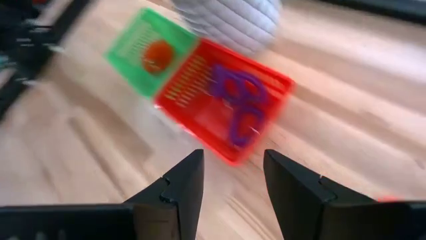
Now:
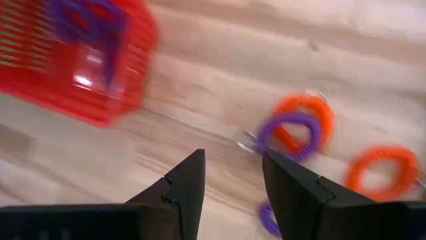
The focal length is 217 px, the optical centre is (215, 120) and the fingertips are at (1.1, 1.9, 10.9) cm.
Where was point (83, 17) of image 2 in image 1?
[234, 85]
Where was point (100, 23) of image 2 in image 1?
[246, 94]
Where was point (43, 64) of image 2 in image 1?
[186, 103]
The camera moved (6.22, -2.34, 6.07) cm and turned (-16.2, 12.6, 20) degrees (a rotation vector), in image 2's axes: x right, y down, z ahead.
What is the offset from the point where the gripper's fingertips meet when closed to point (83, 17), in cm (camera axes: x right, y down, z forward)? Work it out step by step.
Match in image 1: (234, 85)
Lens distortion: small
Without the rotation = (234, 85) rotated by (16.2, -12.6, -20) degrees = (160, 21)
Shift in x = 160 - 83 = 77 px
Pixels from centre = 160 - 215 = -55 px
Depth = (focal length * move right - pixels from centre * move ahead) / shift = (217 * 6.22 - (-55) * 6.07) / 77 = (1349.74 - (-333.85)) / 77 = 1683.59 / 77 = 21.9 cm
Right of the camera ≈ -13.5 cm
Down from the camera ≈ -10.5 cm
From the fingertips = (right, down, depth) - fingertips = (-13.5, -10.5, 21.9) - (1.1, 1.9, 10.9) = (-14.6, -12.4, 11.0) cm
Between the fingers? no
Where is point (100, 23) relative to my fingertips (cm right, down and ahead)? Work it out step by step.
Match in image 1: (246, 94)
Lens distortion: small
Without the rotation = (246, 94) rotated by (16.2, -12.6, -20) degrees = (176, 27)
Shift in x = 176 - 100 = 76 px
Pixels from centre = 176 - 215 = -39 px
Depth = (focal length * move right - pixels from centre * move ahead) / shift = (217 * 6.22 - (-39) * 6.07) / 76 = (1349.74 - (-236.73)) / 76 = 1586.47 / 76 = 20.9 cm
Right of the camera ≈ -11.2 cm
Down from the camera ≈ -9.5 cm
From the fingertips = (right, down, depth) - fingertips = (-11.2, -9.5, 20.9) - (1.1, 1.9, 10.9) = (-12.3, -11.4, 10.0) cm
Between the fingers? no
